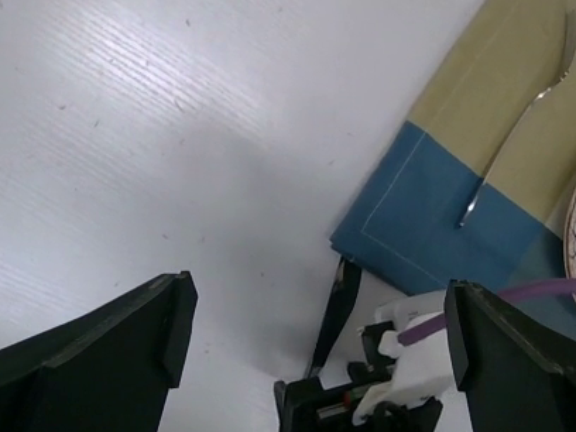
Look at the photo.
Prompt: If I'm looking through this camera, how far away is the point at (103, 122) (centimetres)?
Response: Close to 39.2 centimetres.

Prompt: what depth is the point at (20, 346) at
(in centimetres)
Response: The depth is 10.0 centimetres.

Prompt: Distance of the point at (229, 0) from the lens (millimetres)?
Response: About 389 millimetres from the camera.

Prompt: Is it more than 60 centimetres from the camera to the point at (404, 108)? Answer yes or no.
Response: No

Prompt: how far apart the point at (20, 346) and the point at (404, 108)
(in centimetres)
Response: They're about 36.2 centimetres apart.

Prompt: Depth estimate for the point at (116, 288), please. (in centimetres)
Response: 41.2 centimetres, roughly.

